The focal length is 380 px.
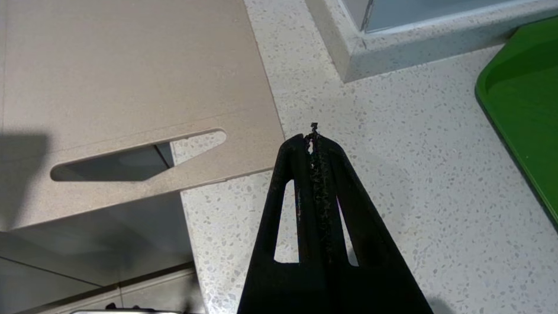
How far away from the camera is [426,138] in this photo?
0.333 meters

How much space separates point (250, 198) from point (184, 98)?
4.15 inches

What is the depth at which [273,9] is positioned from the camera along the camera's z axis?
38.9 cm

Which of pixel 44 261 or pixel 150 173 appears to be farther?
pixel 44 261

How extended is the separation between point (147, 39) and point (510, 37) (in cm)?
34.5

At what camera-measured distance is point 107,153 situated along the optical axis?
1.021 ft

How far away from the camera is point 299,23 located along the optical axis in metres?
0.384

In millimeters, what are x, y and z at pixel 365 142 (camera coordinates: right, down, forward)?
(75, -12, 332)

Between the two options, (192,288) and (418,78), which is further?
(192,288)

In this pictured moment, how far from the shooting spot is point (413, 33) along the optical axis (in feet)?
1.093

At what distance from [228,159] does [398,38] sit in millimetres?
178

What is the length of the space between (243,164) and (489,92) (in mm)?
236

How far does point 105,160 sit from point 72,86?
0.074 metres

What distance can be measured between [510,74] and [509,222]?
145mm

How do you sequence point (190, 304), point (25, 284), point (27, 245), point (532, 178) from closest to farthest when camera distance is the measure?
point (532, 178) < point (27, 245) < point (25, 284) < point (190, 304)

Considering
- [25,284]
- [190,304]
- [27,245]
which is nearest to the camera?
[27,245]

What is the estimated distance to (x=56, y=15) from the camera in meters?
0.352

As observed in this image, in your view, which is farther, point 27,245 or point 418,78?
point 27,245

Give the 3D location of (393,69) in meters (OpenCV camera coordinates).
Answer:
(0.107, -0.082, 0.361)

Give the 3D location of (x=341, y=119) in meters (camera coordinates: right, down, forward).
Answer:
(0.055, -0.033, 0.341)

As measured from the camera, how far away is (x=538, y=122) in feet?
1.110

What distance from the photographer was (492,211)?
0.303 m

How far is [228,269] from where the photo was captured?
28.6 cm
